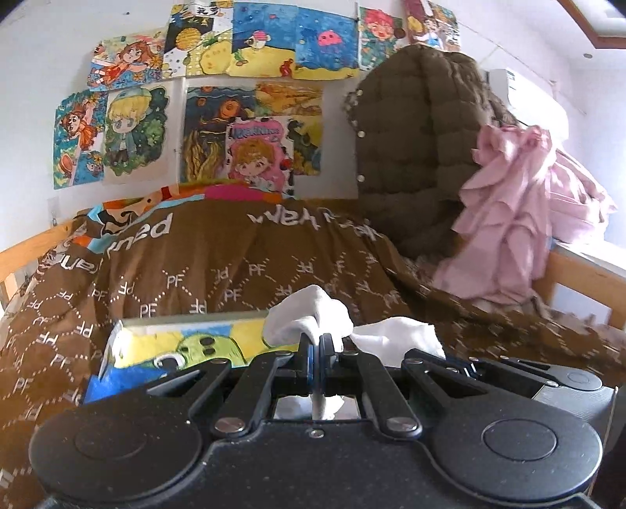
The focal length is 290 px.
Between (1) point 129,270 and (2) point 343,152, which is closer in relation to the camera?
(1) point 129,270

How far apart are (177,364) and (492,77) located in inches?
74.41

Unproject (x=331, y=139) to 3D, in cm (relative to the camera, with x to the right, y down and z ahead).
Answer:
(5.8, -51.4, 108.2)

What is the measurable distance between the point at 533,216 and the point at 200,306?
2.164ft

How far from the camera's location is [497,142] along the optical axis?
20.68 inches

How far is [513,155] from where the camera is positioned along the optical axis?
510 mm

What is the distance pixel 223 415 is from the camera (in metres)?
0.06

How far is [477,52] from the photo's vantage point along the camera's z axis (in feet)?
3.77

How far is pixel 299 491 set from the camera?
0.135ft

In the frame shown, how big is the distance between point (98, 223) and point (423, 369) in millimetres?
957

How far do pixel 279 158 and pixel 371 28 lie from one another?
2.517 ft

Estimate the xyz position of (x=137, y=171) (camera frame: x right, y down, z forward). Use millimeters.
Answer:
(-656, -360, 886)

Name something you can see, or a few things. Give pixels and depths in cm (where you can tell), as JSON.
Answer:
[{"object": "grey box", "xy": [187, 324], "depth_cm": 46.0}, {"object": "wooden rail", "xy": [575, 273]}, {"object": "brown padded jacket", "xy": [422, 144], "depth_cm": 71.8}, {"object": "white sock", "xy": [309, 315]}, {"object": "brown patterned quilt", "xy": [234, 266], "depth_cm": 56.0}]

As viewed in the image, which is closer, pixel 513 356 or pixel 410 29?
pixel 513 356

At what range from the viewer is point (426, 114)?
687mm

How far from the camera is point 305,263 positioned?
0.61 m

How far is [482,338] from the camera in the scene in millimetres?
437

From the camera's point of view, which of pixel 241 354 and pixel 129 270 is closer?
pixel 241 354
